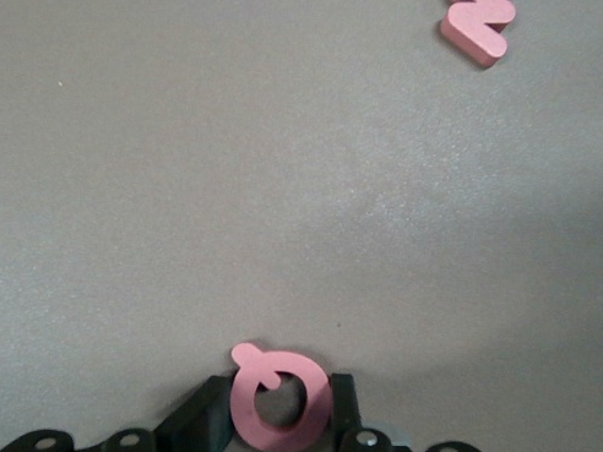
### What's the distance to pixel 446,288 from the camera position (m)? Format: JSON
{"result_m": 0.165}

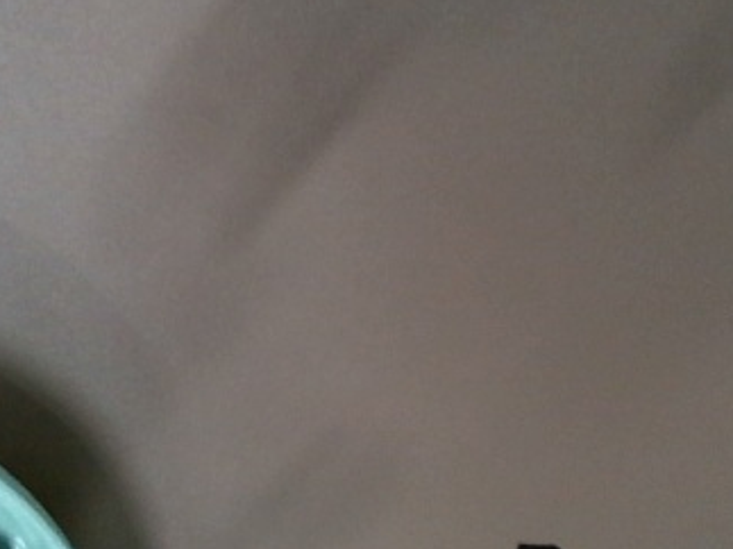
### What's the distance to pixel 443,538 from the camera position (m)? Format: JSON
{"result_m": 0.293}

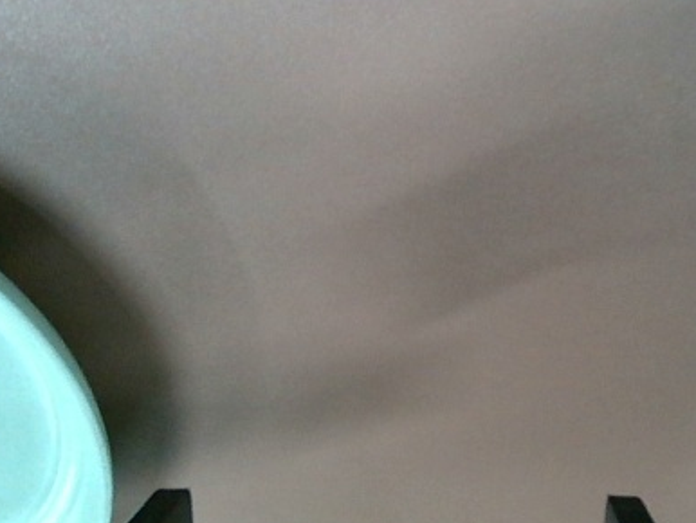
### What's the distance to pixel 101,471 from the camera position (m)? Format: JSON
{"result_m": 0.217}

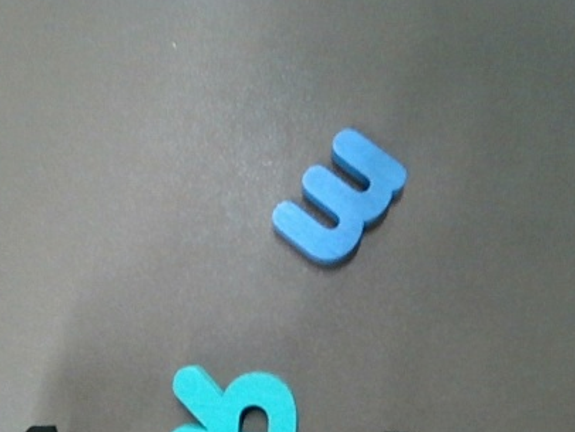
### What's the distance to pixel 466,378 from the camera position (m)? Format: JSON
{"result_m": 0.152}

